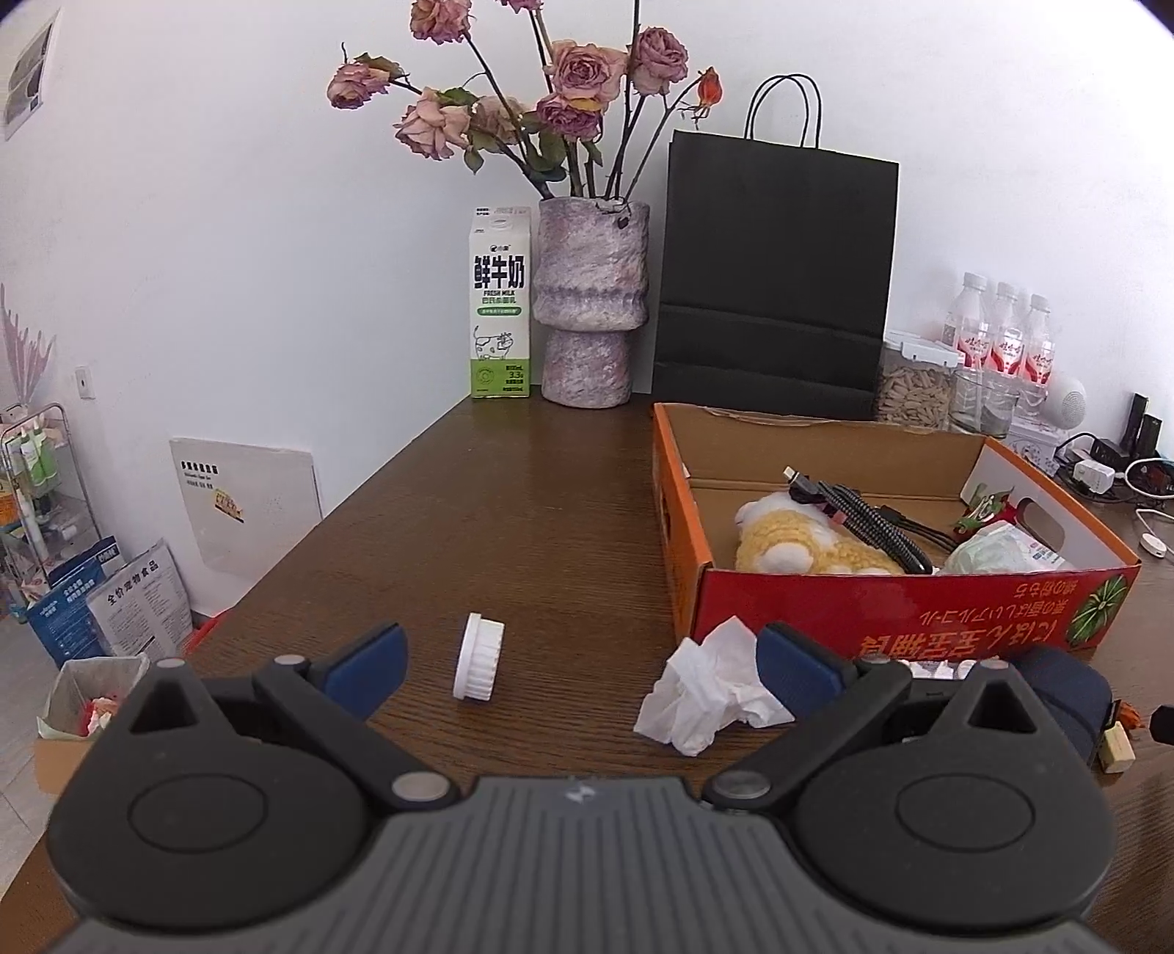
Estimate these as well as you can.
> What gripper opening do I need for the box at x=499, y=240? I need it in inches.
2.8
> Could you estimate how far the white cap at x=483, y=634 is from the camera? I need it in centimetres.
23.1
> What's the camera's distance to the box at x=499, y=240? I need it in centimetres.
57.8
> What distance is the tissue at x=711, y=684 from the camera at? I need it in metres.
0.184
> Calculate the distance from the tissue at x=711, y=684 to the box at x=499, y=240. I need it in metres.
0.550
